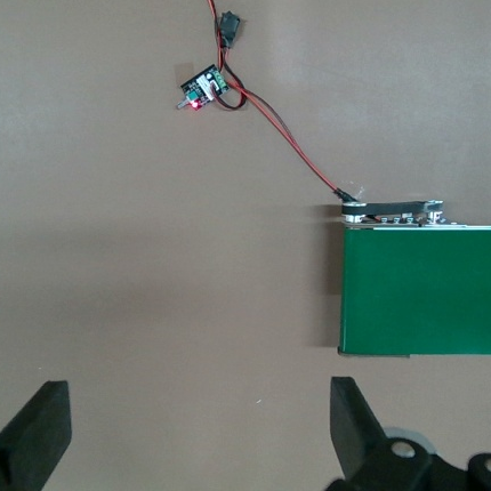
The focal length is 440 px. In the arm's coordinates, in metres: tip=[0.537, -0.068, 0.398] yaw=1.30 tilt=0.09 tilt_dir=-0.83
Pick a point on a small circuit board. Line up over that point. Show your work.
Small circuit board: at (200, 90)
Where the gripper would land: (237, 219)
Offset right in the image ≈ -0.041 m
Offset up in the image ≈ 0.160 m
Image right, in the arm's axes = (cos(yaw), sin(yaw)) = (cos(1.30), sin(1.30)) = (0.267, 0.964)
Image up, in the arm's axes = (-sin(yaw), cos(yaw)) = (-0.964, 0.267)
Move = offset right · image right + offset up · image up = -0.041 · (0.267, 0.964) + 0.160 · (-0.964, 0.267) = (-0.165, 0.003) m
New position = tip + move = (0.537, -0.068) + (-0.165, 0.003) = (0.372, -0.065) m
Length of the move = √((-0.165)² + 0.003²) = 0.165 m
Lined up already (within 0.02 m)? 0.165 ≥ 0.02, so no
